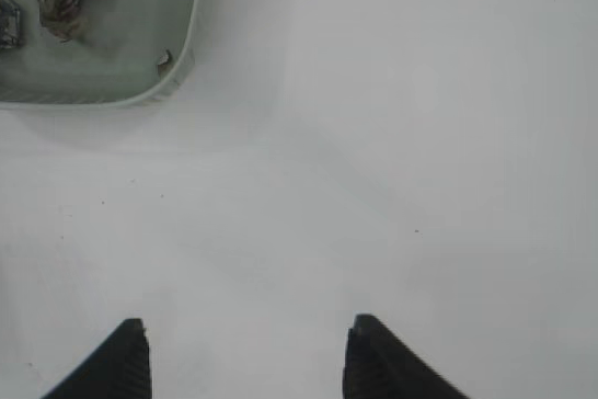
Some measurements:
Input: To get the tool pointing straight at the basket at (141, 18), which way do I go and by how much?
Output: Left: 53mm, up: 51mm
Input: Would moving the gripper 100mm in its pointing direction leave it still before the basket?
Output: Yes
